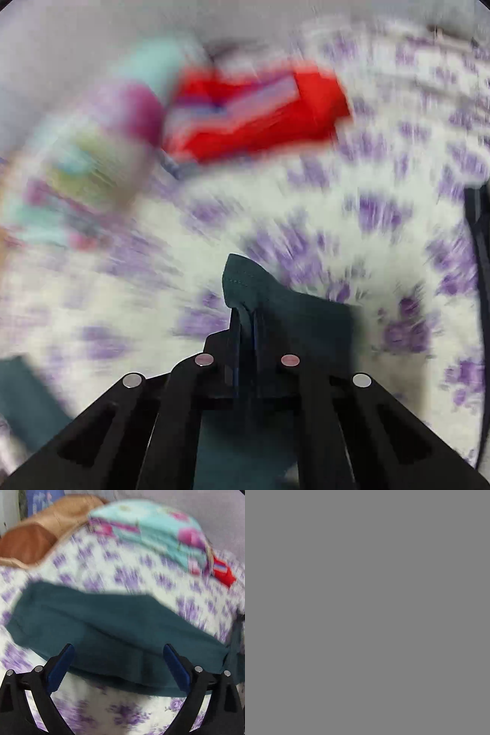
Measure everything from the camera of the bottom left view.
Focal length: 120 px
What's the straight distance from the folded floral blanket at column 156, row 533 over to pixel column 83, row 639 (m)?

0.339 m

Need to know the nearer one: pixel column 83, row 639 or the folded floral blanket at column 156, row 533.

pixel column 83, row 639

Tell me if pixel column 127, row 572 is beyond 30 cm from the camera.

no

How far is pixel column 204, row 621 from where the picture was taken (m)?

0.236 m

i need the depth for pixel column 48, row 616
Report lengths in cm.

16.4 cm

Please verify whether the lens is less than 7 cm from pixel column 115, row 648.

no

